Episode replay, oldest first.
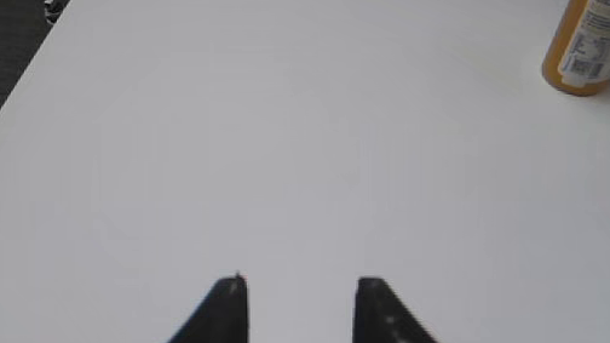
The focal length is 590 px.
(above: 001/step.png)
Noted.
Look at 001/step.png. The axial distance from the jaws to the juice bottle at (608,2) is 33.3 cm.
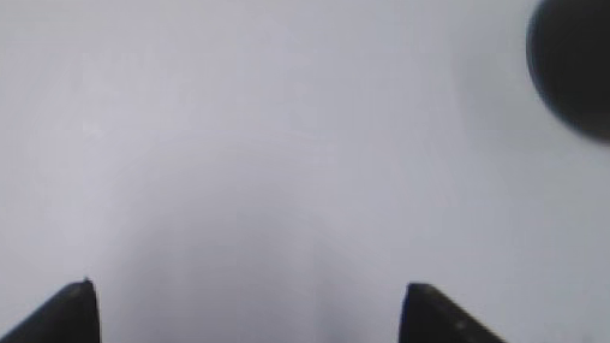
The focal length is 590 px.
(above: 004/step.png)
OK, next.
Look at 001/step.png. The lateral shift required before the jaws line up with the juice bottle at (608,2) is 21.8 cm to the right.
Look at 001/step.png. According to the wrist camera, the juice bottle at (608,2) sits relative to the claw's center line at 3.2 cm up.
